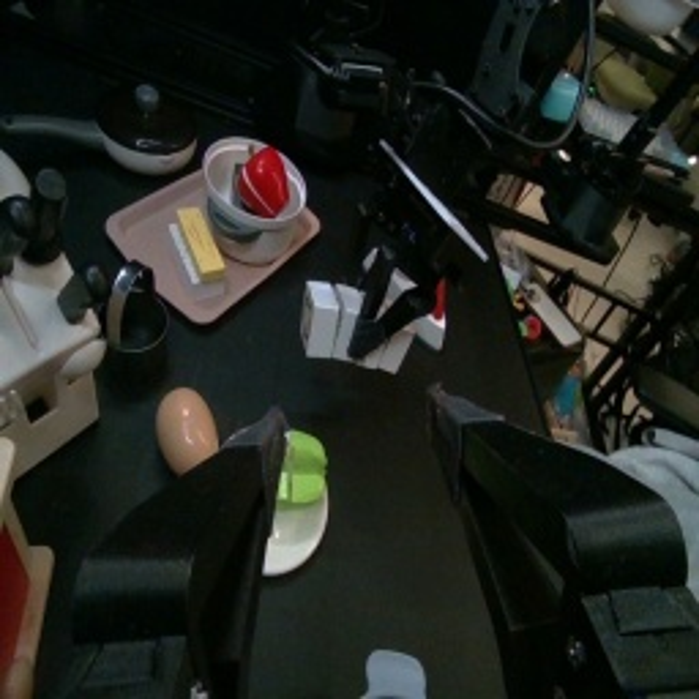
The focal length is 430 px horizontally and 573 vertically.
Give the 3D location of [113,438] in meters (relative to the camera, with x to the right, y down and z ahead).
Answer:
(-0.192, 0.052, 0.344)

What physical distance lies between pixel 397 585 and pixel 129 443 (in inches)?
9.31

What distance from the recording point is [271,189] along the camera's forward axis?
1.563 ft

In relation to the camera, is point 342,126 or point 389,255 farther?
point 342,126

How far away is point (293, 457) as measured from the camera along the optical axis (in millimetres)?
340

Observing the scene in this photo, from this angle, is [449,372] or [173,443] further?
[449,372]

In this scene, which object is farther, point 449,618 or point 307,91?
point 307,91

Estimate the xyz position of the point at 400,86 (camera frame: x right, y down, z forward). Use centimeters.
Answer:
(4.0, -16.3, 34.7)

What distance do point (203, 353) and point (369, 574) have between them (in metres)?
0.219

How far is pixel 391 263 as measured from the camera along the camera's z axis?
1.131ft

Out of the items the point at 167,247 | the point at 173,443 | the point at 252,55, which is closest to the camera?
the point at 173,443

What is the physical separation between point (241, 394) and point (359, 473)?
124 mm

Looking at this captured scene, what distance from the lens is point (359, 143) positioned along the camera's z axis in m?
0.658

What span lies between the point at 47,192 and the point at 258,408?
0.220 m

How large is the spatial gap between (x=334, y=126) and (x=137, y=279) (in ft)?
1.206

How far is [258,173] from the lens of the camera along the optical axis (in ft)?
1.550

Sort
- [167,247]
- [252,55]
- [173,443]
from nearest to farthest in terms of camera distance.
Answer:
[173,443], [167,247], [252,55]

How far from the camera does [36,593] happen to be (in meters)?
0.266

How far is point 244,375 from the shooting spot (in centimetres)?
41.7

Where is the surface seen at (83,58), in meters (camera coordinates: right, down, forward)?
(-0.380, -0.314, 0.602)

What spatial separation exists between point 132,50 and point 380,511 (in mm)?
620

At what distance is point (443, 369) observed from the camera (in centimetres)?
51.3

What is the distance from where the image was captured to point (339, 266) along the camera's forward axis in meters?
0.552
